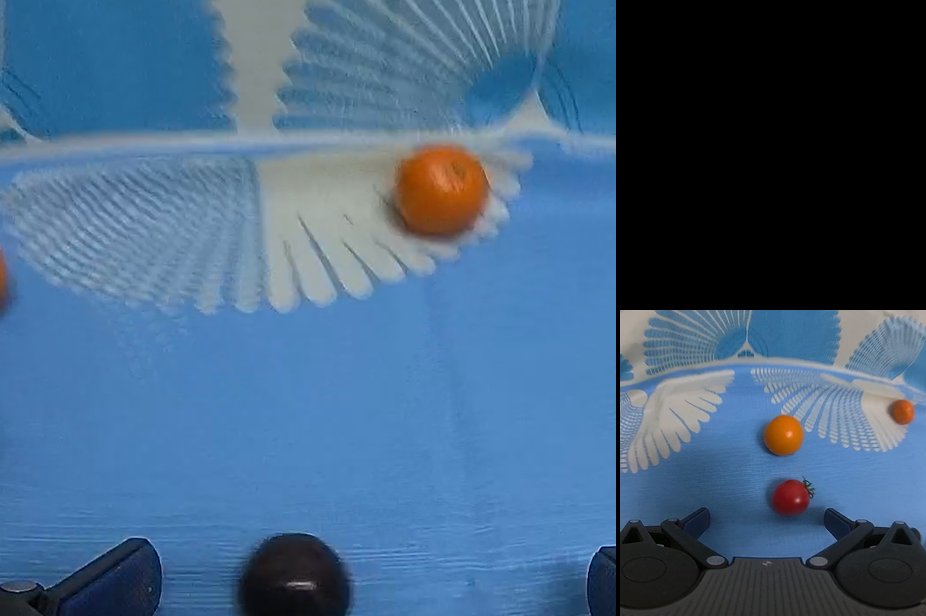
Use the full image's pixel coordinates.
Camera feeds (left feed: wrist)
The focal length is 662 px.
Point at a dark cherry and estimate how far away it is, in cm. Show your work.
Pixel: (295, 584)
Edge pixels: (237, 585), (351, 585)
Apparent size = 351 - 237 = 114 px
Real size ≈ 2.6 cm
Depth = focal length · real size / apparent size = 662 · 2.6 / 114 = 15.1 cm
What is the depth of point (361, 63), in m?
0.313
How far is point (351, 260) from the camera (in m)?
0.255
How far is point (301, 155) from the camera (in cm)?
31.2
